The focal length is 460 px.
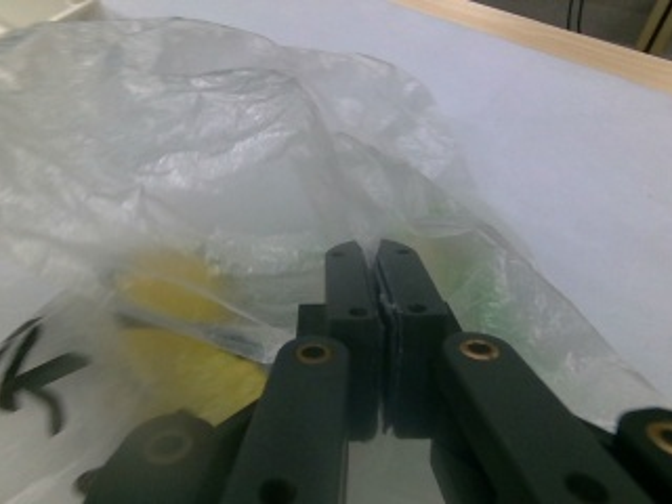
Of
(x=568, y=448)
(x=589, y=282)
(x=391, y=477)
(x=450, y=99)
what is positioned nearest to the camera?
(x=568, y=448)

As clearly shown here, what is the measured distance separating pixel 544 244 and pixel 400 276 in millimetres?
165

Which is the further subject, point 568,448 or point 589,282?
point 589,282

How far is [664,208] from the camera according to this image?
0.236m

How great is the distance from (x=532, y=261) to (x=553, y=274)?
11 mm

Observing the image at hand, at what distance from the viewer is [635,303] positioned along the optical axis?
210 millimetres

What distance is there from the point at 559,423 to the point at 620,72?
0.320m

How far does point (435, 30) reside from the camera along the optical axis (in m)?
0.344

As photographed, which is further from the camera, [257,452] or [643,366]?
[643,366]

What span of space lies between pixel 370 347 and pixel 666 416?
0.044m

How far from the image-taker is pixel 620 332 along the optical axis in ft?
0.667

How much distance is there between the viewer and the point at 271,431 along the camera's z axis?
5.6 centimetres

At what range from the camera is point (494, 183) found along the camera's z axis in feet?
0.843

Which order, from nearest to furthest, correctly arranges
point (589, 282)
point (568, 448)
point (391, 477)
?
point (568, 448) → point (391, 477) → point (589, 282)

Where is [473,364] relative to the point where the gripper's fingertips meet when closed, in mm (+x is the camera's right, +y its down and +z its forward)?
(14, 10, -44)

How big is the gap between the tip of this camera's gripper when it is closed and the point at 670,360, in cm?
16.3

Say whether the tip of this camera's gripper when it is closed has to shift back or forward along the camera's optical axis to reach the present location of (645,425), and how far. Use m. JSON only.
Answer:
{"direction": "back", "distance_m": 0.054}

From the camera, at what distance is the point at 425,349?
81 millimetres

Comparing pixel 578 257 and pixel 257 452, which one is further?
pixel 578 257

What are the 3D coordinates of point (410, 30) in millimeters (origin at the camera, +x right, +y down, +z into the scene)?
(57, -169, 348)

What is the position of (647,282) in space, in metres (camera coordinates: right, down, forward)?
(0.146, 0.014, 0.215)

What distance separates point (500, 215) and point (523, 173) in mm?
34

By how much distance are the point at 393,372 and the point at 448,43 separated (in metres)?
0.314

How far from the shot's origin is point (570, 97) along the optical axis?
0.946 ft

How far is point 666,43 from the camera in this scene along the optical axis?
1.148 metres

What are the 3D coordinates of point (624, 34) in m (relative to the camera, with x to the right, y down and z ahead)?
(0.794, -0.599, 1.263)

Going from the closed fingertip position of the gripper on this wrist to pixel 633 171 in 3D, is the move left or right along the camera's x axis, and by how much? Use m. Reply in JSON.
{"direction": "right", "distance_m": 0.156}
